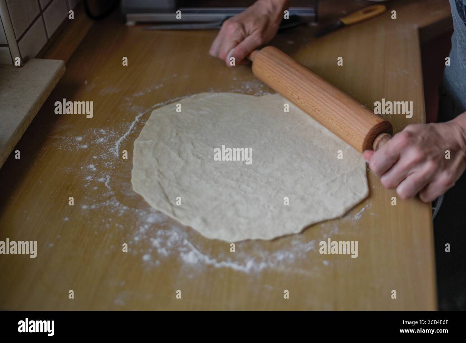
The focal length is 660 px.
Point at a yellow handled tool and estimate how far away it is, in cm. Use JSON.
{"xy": [353, 18], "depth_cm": 131.5}
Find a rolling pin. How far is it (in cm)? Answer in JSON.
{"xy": [321, 99], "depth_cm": 103.7}
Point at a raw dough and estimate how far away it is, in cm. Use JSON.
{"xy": [239, 182], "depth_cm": 96.8}
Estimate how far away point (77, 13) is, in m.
1.313
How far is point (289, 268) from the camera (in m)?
0.871
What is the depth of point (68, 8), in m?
1.292
